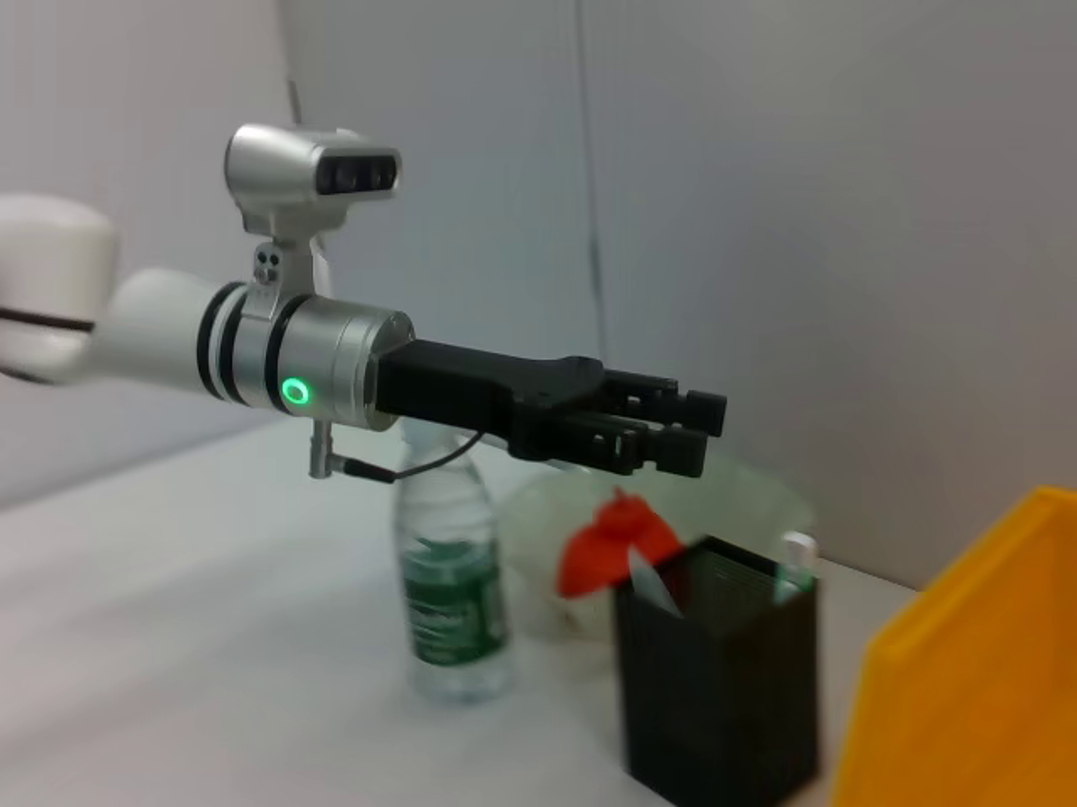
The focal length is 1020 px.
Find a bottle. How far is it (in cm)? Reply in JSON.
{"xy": [446, 537], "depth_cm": 56.1}
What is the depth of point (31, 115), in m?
0.88
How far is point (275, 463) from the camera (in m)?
0.98
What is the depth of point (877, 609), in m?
0.66
